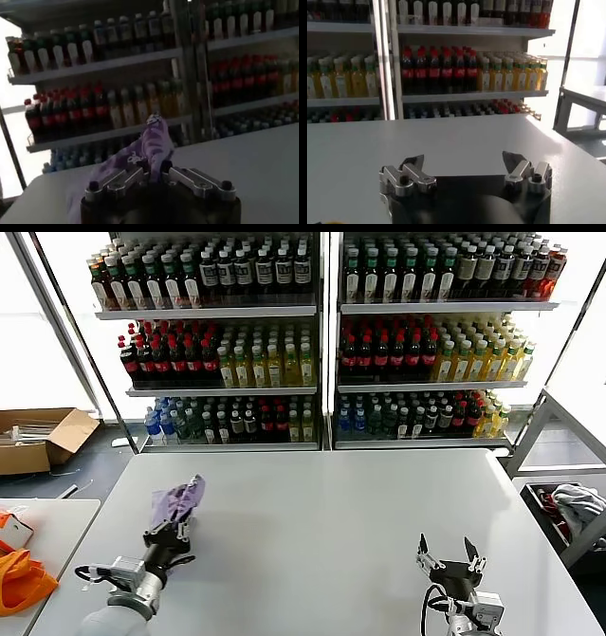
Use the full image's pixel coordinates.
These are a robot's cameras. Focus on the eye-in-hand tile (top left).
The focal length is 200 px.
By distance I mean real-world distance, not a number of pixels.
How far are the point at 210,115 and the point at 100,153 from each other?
0.664m

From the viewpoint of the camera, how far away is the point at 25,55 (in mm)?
974

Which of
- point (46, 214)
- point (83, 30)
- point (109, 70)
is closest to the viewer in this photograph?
point (46, 214)

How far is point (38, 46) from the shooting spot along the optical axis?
98.7 cm

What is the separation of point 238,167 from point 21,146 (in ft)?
5.413

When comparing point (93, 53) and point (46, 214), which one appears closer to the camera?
point (46, 214)

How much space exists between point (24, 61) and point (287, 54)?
159.8cm

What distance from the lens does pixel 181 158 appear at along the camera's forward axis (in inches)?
20.73

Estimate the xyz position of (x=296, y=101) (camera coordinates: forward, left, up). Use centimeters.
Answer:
(137.0, -99.5, 7.2)

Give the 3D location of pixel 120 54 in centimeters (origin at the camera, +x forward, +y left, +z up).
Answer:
(104.5, 15.4, 30.0)

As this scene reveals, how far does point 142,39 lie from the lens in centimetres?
105.2

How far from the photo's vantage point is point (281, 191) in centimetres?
36.7

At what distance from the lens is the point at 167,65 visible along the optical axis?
1.404 m

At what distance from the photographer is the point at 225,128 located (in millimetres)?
1253

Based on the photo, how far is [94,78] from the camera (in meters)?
1.343

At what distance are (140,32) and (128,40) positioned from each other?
75 millimetres

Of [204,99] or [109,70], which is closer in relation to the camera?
[204,99]

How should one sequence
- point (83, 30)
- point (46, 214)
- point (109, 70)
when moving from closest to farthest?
point (46, 214)
point (83, 30)
point (109, 70)

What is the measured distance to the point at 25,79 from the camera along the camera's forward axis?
98.7 cm

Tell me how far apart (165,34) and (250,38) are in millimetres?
452

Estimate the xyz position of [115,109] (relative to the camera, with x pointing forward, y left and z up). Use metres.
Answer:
(1.069, 0.187, 0.011)

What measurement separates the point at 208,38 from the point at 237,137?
0.721 metres

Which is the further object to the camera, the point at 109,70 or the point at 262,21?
the point at 109,70
